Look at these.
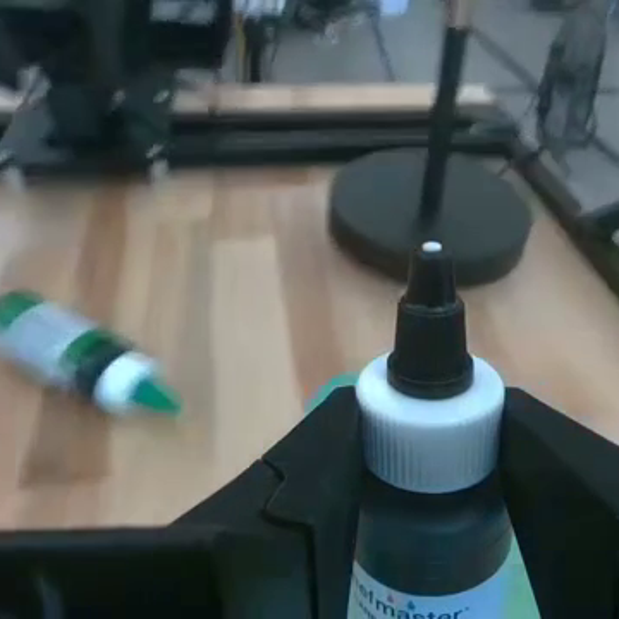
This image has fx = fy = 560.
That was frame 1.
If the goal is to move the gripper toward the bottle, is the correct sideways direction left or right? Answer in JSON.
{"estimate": "left"}
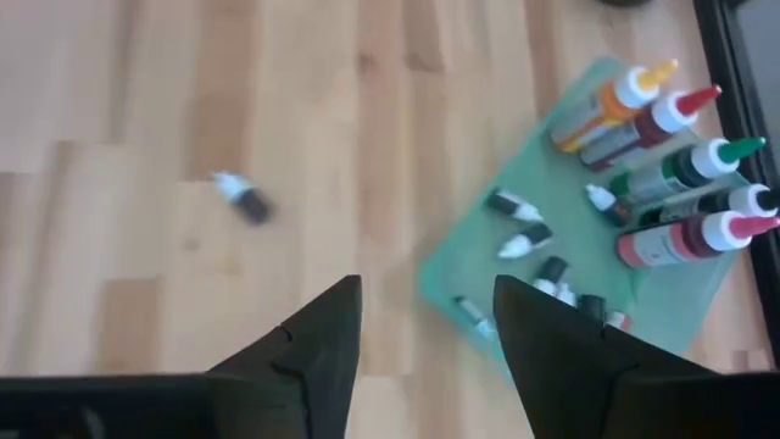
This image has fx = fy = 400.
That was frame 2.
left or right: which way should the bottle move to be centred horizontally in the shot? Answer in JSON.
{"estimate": "left"}
